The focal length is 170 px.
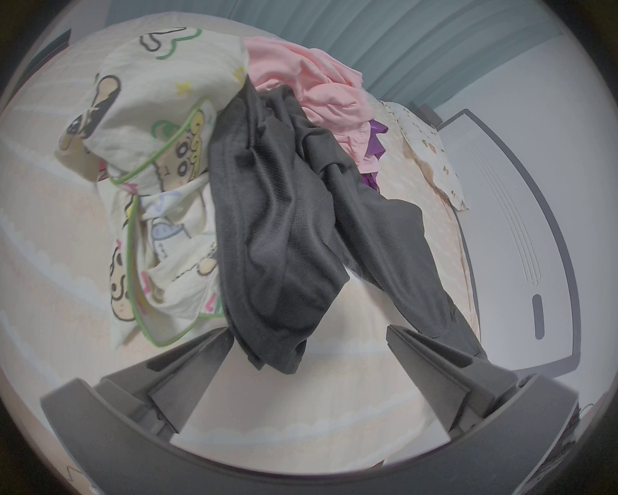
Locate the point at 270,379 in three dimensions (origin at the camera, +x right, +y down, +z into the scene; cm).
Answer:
(-2.7, 9.8, 10.3)

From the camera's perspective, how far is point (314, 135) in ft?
0.527

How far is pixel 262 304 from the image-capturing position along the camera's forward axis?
0.097 m

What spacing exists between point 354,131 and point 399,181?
8.11 inches

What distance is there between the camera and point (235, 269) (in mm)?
84

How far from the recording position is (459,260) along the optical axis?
1.639 ft

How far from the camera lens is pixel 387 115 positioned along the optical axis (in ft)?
2.103

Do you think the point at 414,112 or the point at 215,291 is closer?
the point at 215,291

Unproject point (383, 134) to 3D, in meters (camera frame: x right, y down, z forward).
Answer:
(0.244, -0.362, 0.448)

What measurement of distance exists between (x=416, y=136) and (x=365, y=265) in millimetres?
701

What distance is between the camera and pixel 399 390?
16.1cm

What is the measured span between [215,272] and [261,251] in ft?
0.098

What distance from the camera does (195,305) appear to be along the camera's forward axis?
7.4cm

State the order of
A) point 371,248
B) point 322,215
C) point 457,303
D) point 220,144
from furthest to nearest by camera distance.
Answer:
point 457,303 → point 371,248 → point 322,215 → point 220,144

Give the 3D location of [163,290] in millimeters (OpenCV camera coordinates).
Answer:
(-69, 20, 63)

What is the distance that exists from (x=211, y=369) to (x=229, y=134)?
140 millimetres

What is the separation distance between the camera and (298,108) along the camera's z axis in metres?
0.153

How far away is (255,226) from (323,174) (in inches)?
3.96

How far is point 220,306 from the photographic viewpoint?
8.4 centimetres

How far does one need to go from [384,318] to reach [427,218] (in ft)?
1.156

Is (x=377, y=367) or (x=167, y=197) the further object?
(x=377, y=367)

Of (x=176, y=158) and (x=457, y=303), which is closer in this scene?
(x=176, y=158)

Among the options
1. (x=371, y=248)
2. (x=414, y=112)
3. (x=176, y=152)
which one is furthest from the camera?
(x=414, y=112)
